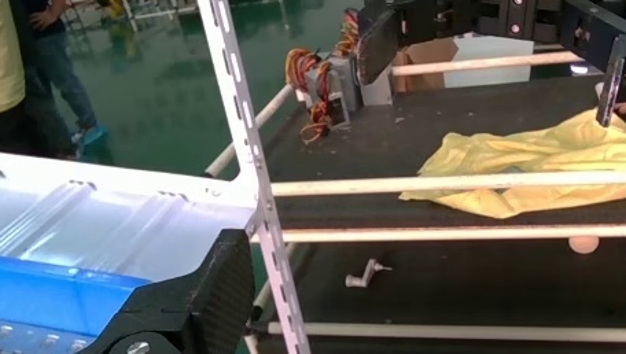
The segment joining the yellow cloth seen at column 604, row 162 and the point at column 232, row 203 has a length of 0.76 meters.
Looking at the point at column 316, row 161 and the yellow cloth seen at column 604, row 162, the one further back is the point at column 316, row 161.
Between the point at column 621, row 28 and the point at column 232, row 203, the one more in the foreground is the point at column 621, row 28.
